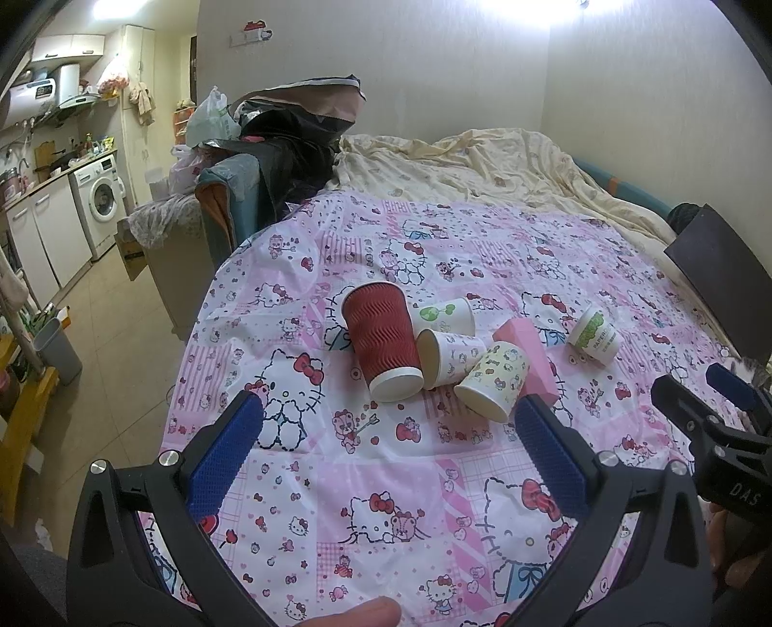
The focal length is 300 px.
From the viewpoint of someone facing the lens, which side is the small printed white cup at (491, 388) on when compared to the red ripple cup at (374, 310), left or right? left
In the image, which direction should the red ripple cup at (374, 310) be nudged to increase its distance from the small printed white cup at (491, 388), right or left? left
